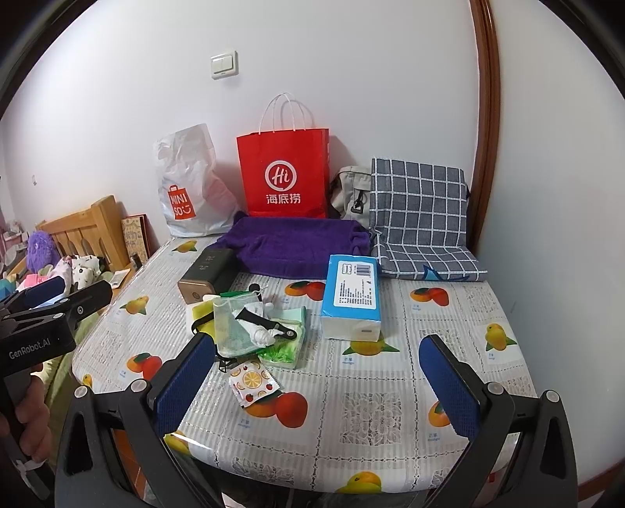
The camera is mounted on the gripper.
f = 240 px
Operator: The point at (x=204, y=426) and the point at (x=294, y=239): which one is nearer to the camera?
Robot: The point at (x=204, y=426).
Operator: How far away does the point at (x=396, y=122) sit from the point where this was shot in meters?
Robot: 0.590 metres.
Operator: What's the camera depth reading for the point at (x=434, y=220) in meters?
Robot: 0.558 metres.
Operator: Is it more than 0.2 metres from the camera to the point at (x=342, y=69)? Yes or no?
Robot: Yes.
Operator: The point at (x=491, y=278) — depth in meters?
Robot: 0.615 metres.
Operator: how far away is the point at (x=241, y=241) from the camera in this shot
Measure in meters.
Robot: 0.611 metres.
